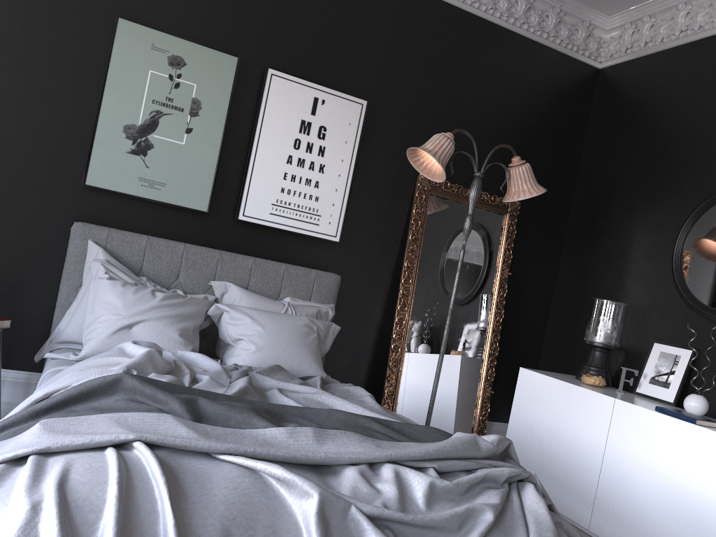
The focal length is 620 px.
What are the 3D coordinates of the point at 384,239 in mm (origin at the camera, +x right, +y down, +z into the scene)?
(200, -317, 4739)

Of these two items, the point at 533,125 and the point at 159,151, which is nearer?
the point at 159,151

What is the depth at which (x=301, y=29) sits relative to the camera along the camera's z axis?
4341mm

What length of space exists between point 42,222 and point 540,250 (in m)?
3.84

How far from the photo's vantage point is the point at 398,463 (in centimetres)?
222

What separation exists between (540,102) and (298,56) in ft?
7.00

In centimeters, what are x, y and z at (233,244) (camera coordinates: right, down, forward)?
(-86, -25, 428)

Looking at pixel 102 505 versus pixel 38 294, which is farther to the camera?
pixel 38 294

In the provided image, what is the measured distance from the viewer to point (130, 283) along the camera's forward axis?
3.56 m

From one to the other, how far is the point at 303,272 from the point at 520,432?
1.98 meters

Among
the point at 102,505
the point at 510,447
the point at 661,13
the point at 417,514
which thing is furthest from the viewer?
the point at 661,13

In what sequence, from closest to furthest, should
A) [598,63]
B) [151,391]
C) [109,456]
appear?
[109,456] < [151,391] < [598,63]

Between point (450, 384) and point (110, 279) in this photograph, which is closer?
point (110, 279)

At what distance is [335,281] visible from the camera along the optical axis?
444 centimetres

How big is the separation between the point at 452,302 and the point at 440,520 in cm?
245

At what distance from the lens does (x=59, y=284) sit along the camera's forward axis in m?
3.86

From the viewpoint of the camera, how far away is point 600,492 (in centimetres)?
383

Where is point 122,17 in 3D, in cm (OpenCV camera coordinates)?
(-146, -162, 382)

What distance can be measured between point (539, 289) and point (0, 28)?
14.3ft

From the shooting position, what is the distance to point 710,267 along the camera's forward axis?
13.5 ft

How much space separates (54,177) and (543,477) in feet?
12.3

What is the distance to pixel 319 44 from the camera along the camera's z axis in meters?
4.41

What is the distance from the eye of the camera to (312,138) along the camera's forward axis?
439 cm
